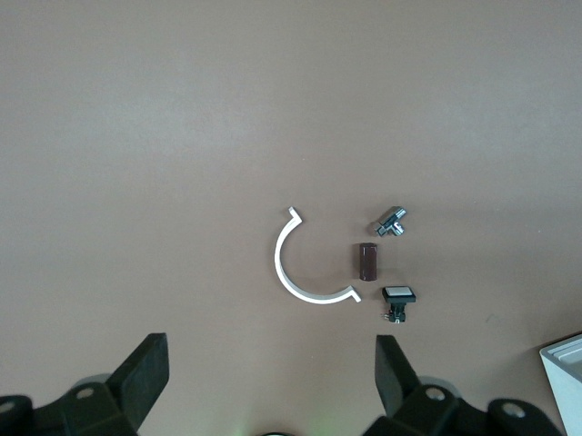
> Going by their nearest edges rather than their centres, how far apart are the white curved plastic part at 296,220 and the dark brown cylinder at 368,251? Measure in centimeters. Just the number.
2.1
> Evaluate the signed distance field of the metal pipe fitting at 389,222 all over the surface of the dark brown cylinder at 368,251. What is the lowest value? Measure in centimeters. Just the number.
1.5
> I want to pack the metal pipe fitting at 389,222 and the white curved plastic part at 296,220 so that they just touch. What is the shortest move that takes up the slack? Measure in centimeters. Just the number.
9.3
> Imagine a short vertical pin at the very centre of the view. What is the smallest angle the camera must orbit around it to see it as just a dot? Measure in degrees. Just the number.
10
